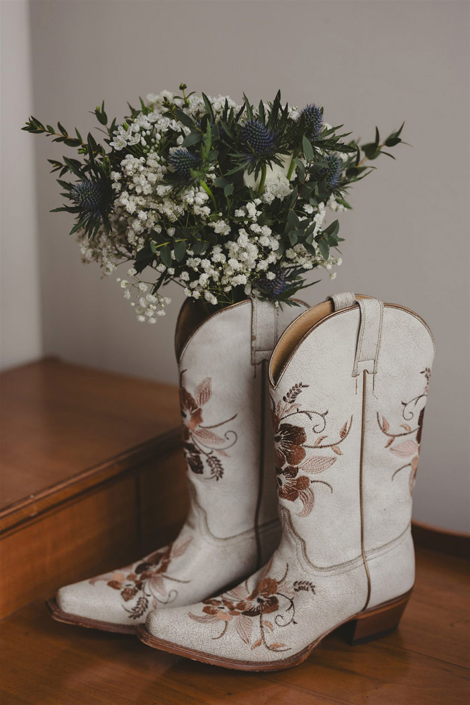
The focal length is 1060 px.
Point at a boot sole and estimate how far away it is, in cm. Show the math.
Location: (348, 628)
Opposite edges: (141, 640), (399, 622)
Size in pixels = sqrt((399 - 141)^2 + (640 - 622)^2) = 259 px
True size ≈ 25.4 cm
Depth = focal length * true size / size in pixels = 1060 * 25.4 / 259 = 104.0 cm
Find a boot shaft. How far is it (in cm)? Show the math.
Location: (348, 425)
Opposite edges: (338, 565), (360, 298)
Size in pixels = sqrt((360 - 338)^2 + (565 - 298)^2) = 268 px
True size ≈ 25.0 cm
Depth = focal length * true size / size in pixels = 1060 * 25.0 / 268 = 98.9 cm
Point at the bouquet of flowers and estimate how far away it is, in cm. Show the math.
Location: (211, 197)
Opposite edges: (56, 208), (389, 154)
Size in pixels = sqrt((389 - 56)^2 + (208 - 154)^2) = 337 px
True size ≈ 31.6 cm
Depth = focal length * true size / size in pixels = 1060 * 31.6 / 337 = 99.4 cm
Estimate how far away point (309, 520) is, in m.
1.001
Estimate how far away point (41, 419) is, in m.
1.350
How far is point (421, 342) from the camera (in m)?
1.002
